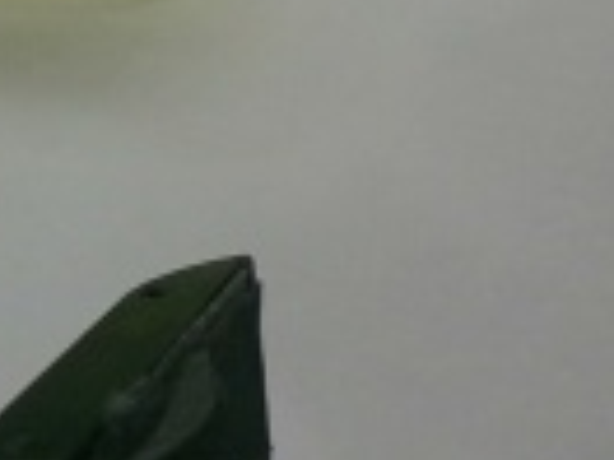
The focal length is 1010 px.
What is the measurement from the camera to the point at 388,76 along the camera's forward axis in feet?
0.658

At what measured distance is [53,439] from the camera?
71 mm

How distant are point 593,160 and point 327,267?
5.2 centimetres

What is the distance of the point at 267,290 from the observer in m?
0.188

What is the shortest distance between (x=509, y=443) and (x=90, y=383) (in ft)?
0.326

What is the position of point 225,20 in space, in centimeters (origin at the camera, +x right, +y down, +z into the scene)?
(-1.5, -4.3, 21.8)

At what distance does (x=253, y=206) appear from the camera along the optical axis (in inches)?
7.72

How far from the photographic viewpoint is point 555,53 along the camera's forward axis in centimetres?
19.2

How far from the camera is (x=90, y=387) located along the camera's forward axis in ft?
0.254

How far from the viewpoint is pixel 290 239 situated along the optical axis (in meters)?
0.191

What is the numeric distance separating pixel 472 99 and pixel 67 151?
80 mm

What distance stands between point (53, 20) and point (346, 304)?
95 millimetres

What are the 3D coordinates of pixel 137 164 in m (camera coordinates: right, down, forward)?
(-0.031, -0.012, 0.208)

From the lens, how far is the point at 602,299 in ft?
0.550

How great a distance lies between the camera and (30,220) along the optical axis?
20.9cm

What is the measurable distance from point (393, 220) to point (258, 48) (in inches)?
1.98

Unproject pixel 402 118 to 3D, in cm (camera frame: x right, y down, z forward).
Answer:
(1.9, -2.1, 19.5)
